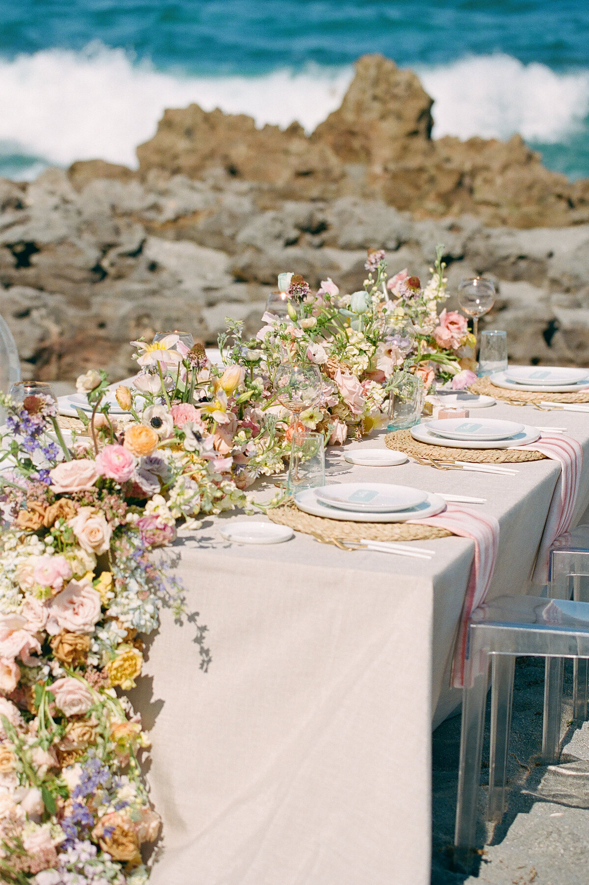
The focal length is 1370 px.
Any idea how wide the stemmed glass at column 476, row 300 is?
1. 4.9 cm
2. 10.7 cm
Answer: 2
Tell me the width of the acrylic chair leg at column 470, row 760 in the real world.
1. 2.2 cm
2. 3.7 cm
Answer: 2
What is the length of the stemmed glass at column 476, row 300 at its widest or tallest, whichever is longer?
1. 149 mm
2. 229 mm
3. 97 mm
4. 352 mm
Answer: 2
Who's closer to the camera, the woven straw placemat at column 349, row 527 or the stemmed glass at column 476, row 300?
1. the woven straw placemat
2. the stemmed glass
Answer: 1
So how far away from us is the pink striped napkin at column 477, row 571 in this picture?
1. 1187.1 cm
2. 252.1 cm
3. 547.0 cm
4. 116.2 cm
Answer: 2
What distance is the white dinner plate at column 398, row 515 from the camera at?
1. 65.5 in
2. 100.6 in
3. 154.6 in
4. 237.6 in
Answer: 2
